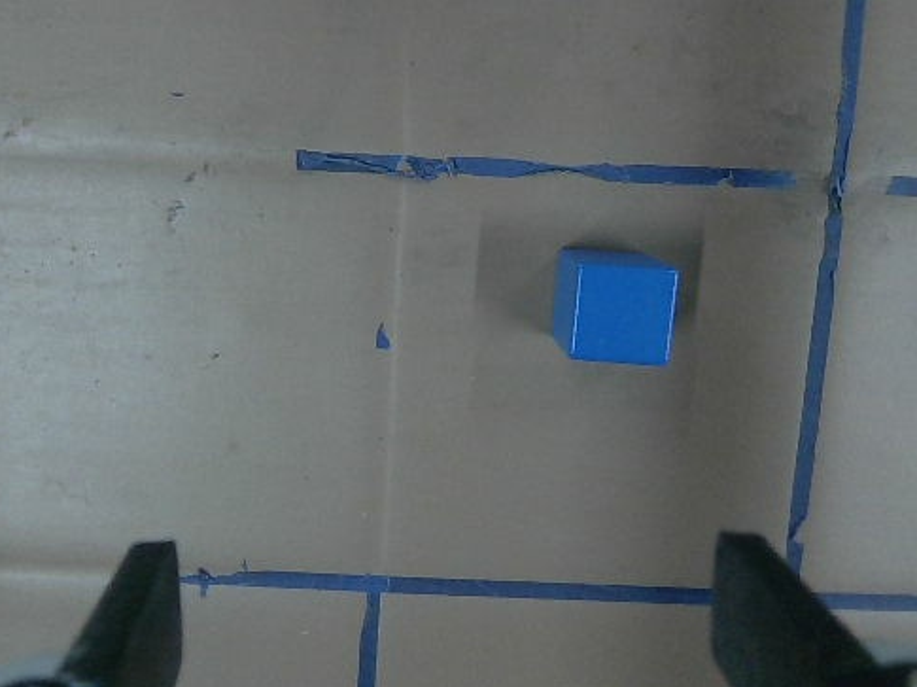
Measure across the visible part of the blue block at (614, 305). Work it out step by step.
Physical size ≈ 5.5 cm
Edge pixels: (610, 360), (619, 253)
Apparent size = √((619 − 610)² + (360 − 253)²) = 107 px
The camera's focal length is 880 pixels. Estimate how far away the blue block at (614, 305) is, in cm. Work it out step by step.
Depth = focal length × physical size ÷ apparent size = 880 × 5.5 ÷ 107 = 45.2 cm
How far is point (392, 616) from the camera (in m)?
0.507
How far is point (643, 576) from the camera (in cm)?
50.2
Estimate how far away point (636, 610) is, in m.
0.505
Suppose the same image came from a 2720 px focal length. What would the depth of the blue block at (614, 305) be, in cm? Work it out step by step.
Depth = focal length × physical size ÷ apparent size = 2720 × 5.5 ÷ 107 = 139.8 cm
